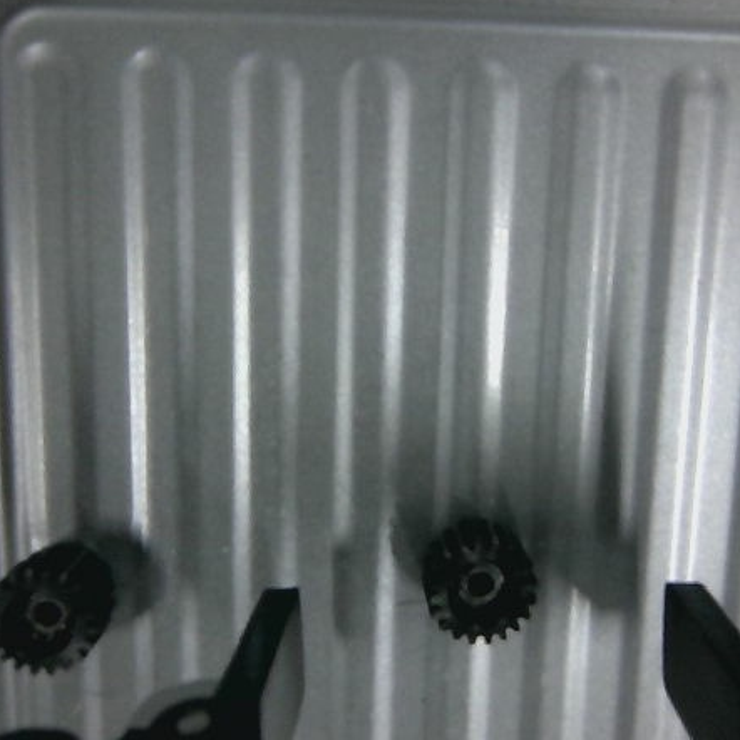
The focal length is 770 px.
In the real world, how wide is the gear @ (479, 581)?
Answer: roughly 0.9 in
